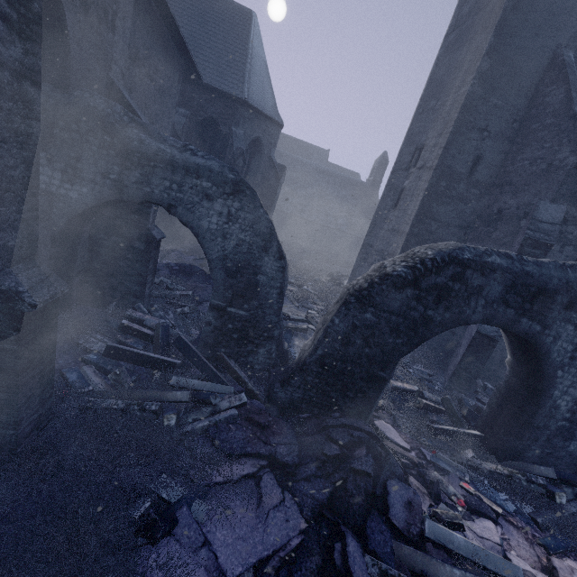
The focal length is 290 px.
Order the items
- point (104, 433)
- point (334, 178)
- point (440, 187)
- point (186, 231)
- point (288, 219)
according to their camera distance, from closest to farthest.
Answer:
point (104, 433)
point (440, 187)
point (186, 231)
point (288, 219)
point (334, 178)

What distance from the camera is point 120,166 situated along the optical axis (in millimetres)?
4887

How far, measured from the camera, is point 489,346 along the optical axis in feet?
27.1

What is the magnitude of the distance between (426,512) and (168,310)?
6904 millimetres

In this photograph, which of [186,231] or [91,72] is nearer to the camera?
[91,72]

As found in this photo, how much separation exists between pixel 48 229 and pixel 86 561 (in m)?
4.84

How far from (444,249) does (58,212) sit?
21.5ft

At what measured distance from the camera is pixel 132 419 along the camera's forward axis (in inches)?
154

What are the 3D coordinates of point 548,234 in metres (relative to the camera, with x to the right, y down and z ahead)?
(6.97, -1.44, 7.73)

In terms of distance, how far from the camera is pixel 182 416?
450cm

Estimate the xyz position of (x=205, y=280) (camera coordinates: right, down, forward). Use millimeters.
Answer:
(-2866, -263, 9914)

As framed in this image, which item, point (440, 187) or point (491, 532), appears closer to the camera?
point (491, 532)

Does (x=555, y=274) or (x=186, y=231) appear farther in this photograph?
(x=186, y=231)

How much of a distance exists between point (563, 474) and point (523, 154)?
9388 mm

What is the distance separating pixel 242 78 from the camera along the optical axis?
45.2ft

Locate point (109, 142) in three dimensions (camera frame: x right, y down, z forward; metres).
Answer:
(-2.96, -2.41, 4.78)

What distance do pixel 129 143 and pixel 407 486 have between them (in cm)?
679

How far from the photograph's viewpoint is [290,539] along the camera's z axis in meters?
3.25

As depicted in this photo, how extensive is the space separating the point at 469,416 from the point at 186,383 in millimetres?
6378

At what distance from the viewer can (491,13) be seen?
927 cm

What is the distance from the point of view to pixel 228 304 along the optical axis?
5.61m

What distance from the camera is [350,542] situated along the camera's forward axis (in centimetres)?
324

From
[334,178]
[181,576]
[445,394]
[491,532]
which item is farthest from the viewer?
[334,178]
